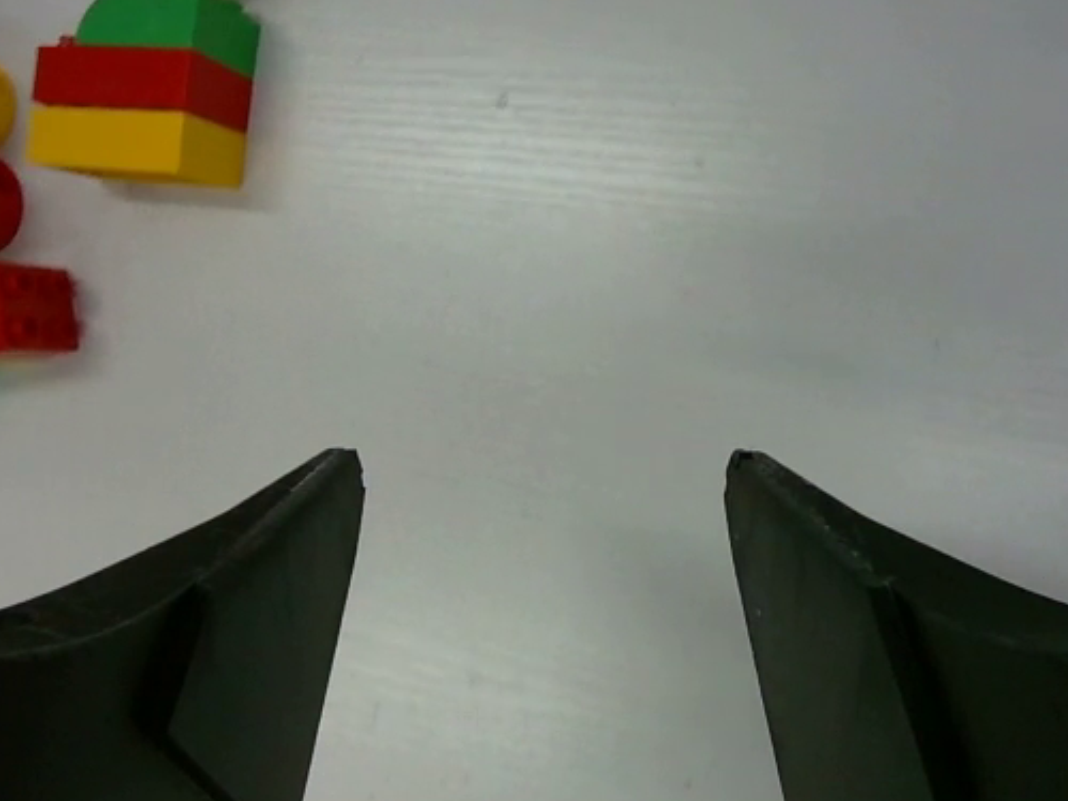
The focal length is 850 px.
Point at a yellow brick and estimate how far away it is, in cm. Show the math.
Pixel: (154, 146)
Edge pixels: (29, 136), (245, 152)
Size in the image = sqrt((245 - 29)**2 + (152 - 136)**2) = 217 px
Actual size ~ 6.9 cm
Distance = focal length * actual size / size in the image = 850 * 6.9 / 217 = 27.0 cm
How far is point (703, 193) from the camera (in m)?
0.241
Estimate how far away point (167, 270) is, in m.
0.296
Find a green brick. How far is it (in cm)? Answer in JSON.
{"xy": [154, 13], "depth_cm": 26.1}
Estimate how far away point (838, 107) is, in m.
0.230
